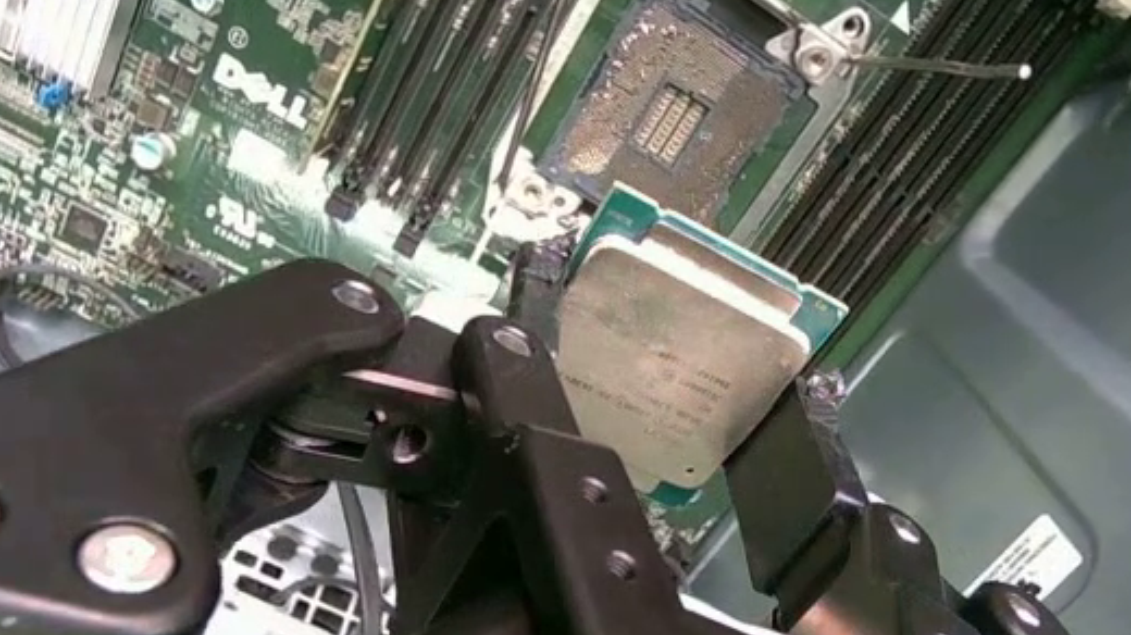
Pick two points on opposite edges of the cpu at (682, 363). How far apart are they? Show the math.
True span ≈ 4.0 cm
Edges: (562, 296), (767, 411)
Span in pixels = √((767 − 562)² + (411 − 296)²) = 235 px
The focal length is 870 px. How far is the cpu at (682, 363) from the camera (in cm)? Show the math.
Distance = focal length × true span ÷ span in pixels = 870 × 4.0 ÷ 235 = 14.8 cm
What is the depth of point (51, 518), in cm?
6.3
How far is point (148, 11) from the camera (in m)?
0.22
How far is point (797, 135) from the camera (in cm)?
24.0
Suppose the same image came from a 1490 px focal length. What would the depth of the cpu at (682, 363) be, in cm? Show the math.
Distance = focal length × true span ÷ span in pixels = 1490 × 4.0 ÷ 235 = 25.4 cm
